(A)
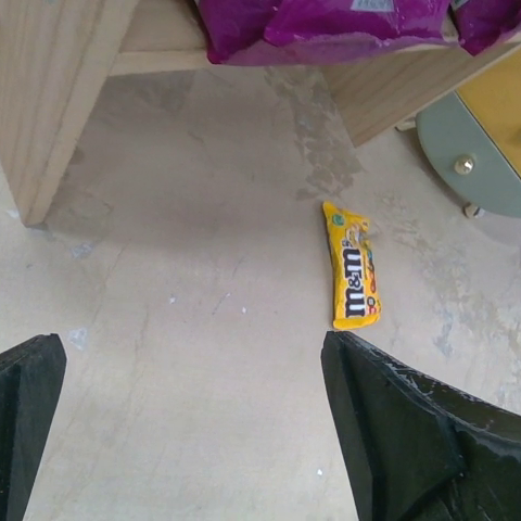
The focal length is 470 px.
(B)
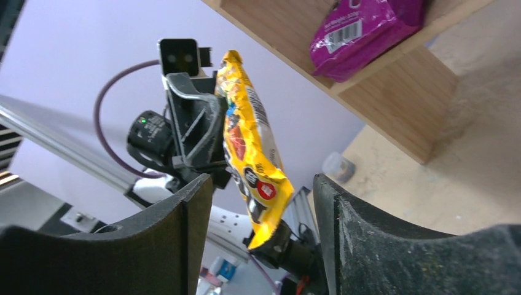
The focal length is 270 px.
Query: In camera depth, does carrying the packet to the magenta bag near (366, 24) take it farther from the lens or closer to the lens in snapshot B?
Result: Farther
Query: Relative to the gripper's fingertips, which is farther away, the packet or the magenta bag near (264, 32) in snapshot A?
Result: The packet
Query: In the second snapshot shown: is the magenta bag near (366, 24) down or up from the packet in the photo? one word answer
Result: Up
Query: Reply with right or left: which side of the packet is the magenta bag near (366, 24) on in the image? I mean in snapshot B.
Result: Right
